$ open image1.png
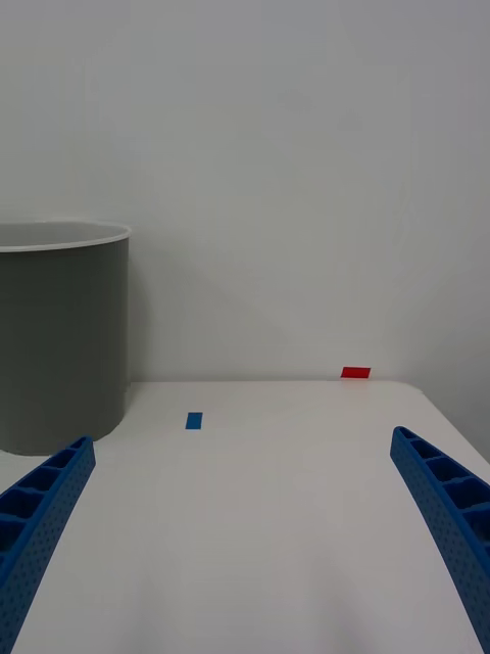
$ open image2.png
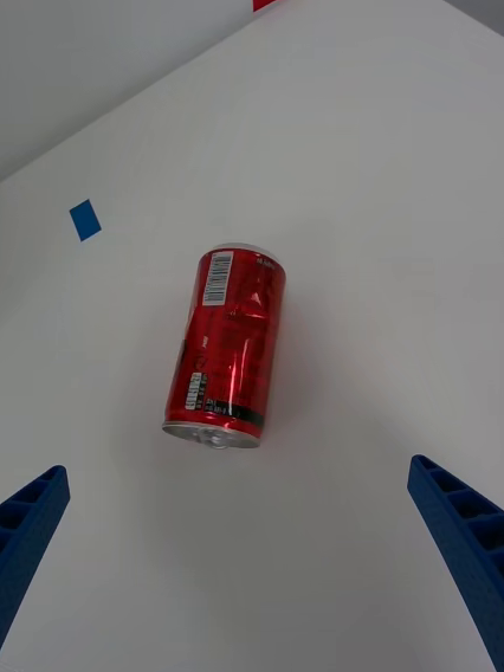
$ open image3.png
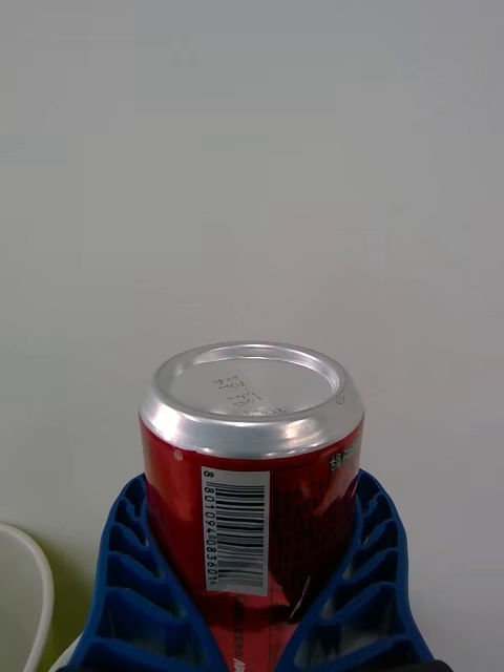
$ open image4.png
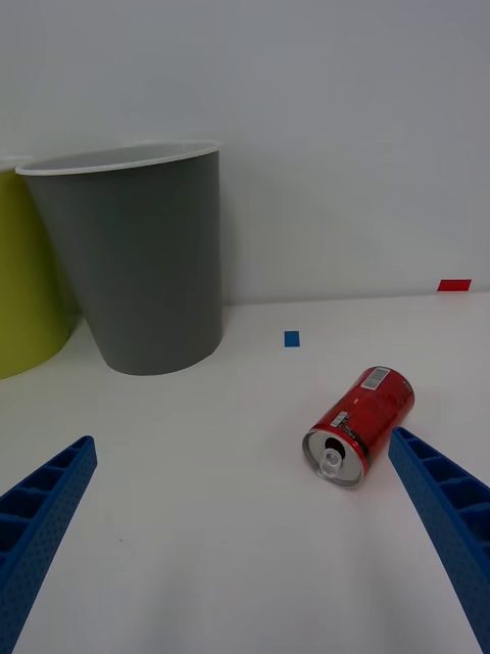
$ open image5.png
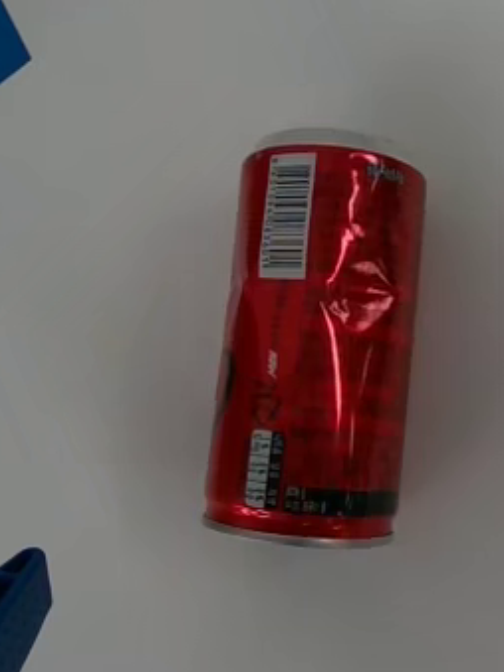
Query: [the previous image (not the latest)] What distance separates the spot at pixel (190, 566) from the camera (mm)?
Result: 269 millimetres.
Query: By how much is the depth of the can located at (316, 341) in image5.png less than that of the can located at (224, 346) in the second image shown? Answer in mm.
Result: 42 millimetres.
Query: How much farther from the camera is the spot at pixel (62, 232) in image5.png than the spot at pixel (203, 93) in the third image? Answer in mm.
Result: 102 millimetres.
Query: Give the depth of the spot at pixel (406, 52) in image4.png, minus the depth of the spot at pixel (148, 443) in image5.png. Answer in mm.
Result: 177 millimetres.
